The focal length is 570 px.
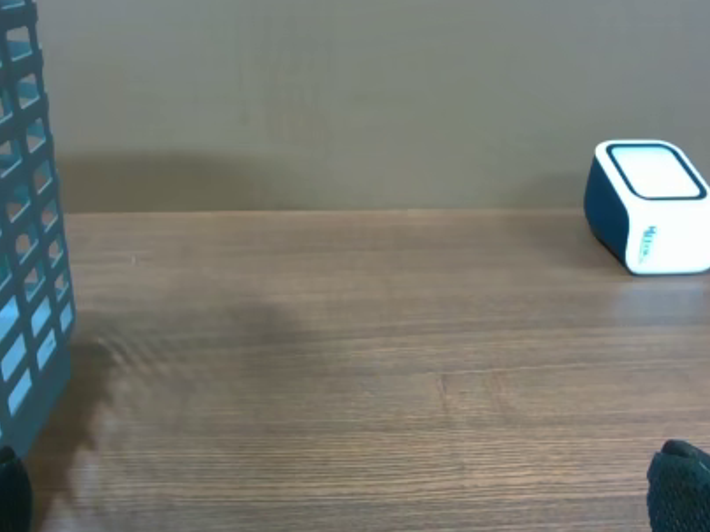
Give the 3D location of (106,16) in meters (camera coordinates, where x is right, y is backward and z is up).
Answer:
(-0.233, -0.536, 0.235)

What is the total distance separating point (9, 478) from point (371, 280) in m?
0.429

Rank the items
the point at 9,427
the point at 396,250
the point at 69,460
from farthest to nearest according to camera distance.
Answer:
the point at 396,250
the point at 69,460
the point at 9,427

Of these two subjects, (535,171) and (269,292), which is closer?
(269,292)

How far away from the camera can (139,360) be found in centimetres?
40.2

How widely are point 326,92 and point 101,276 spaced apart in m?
0.280

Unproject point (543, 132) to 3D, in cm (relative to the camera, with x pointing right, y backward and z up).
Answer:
(20.2, -61.0, 14.2)

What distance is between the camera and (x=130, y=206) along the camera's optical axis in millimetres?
631

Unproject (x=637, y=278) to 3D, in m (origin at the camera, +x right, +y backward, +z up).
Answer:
(0.251, -0.506, -0.011)

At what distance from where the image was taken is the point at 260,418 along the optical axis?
351mm

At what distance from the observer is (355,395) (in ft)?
1.219

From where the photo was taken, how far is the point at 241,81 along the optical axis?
0.572 metres

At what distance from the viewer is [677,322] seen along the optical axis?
0.448 m

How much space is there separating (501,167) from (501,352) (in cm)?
27.9

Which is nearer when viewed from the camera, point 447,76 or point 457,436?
point 457,436

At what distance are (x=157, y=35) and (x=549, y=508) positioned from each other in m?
0.518

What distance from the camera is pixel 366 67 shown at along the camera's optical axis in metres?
0.570

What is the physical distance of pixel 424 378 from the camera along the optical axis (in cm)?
38.6

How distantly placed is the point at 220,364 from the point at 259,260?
0.153 m

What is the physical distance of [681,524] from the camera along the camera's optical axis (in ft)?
0.263

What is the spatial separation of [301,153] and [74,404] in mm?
347

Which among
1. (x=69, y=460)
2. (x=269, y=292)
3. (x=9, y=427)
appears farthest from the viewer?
(x=269, y=292)

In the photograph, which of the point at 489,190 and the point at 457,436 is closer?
the point at 457,436
